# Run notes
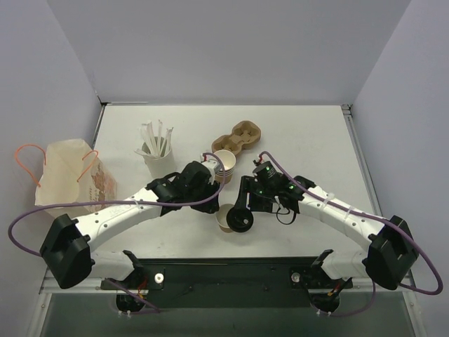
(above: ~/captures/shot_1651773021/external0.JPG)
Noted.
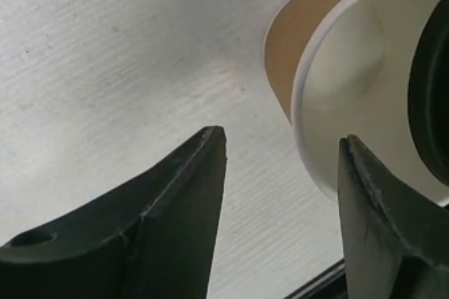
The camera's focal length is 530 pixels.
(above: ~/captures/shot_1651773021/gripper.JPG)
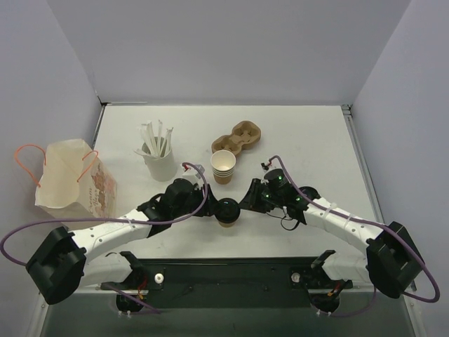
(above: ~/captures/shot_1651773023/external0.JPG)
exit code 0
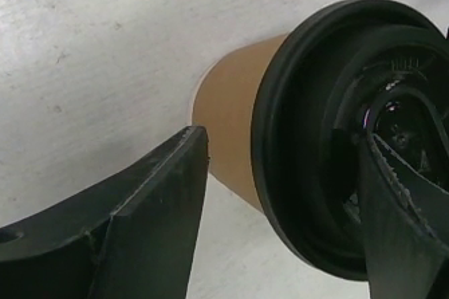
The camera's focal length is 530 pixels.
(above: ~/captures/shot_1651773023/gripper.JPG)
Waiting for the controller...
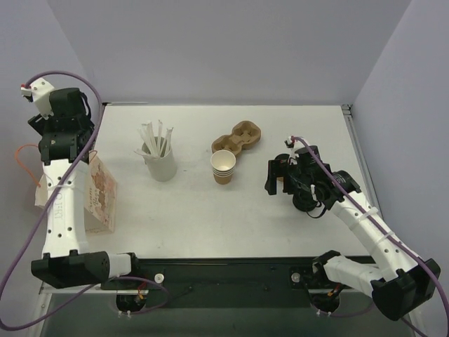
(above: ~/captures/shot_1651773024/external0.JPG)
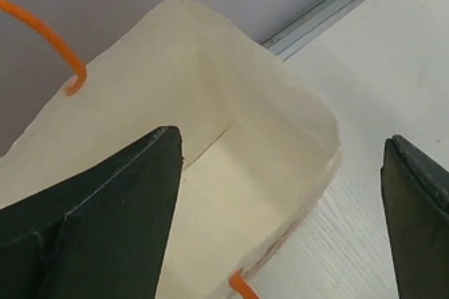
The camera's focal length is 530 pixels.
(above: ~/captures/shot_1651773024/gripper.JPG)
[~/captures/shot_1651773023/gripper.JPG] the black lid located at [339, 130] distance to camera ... 0.146 m
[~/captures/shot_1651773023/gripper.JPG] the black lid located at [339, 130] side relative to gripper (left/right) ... right
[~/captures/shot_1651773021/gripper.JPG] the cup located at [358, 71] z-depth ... 0.270 m
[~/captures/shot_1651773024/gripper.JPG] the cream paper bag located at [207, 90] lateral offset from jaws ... 0.063 m left
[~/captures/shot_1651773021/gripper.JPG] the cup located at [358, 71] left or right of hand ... right
